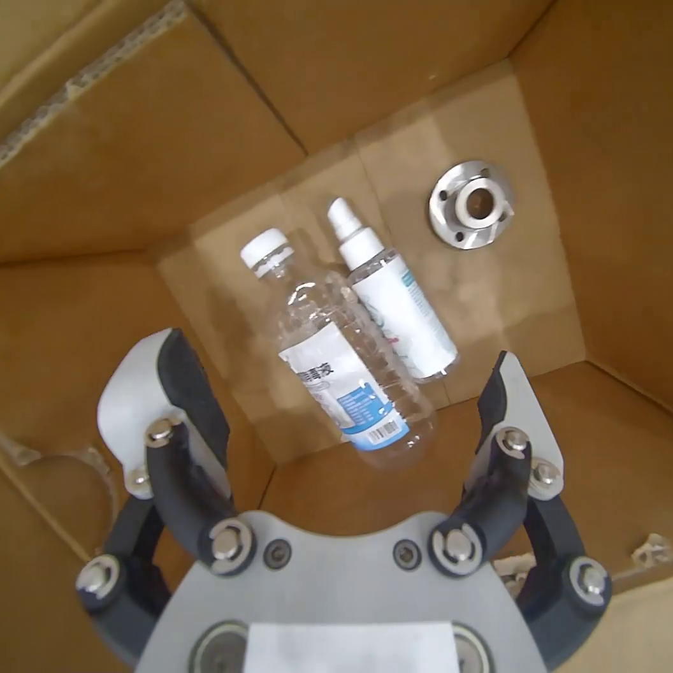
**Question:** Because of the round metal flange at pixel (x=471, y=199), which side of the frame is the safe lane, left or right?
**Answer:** left

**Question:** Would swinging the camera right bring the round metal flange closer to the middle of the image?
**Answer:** yes

